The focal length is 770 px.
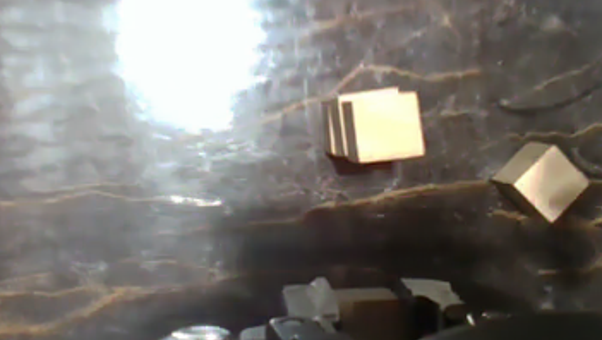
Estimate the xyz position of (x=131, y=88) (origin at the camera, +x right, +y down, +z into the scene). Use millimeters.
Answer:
(-62, -30, 280)

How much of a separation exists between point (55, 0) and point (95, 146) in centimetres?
5.5

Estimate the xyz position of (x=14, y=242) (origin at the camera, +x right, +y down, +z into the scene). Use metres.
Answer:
(-0.105, 0.027, 0.280)

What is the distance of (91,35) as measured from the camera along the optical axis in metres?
0.277

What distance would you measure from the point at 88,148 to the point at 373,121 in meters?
0.110

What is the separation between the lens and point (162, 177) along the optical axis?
28.5 cm

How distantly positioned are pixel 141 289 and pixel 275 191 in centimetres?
6.2

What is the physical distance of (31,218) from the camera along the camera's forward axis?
280mm

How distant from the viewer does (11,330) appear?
283mm

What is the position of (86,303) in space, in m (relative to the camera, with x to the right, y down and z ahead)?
(-0.079, 0.049, 0.285)

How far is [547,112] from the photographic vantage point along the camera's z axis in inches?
11.76

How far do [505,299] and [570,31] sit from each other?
0.103 meters

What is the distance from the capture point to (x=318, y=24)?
11.26 inches

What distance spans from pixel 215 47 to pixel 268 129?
0.036 metres

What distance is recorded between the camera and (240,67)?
0.933ft

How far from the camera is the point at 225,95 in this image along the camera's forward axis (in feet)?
0.934

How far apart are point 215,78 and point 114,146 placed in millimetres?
45

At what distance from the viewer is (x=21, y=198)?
279 millimetres
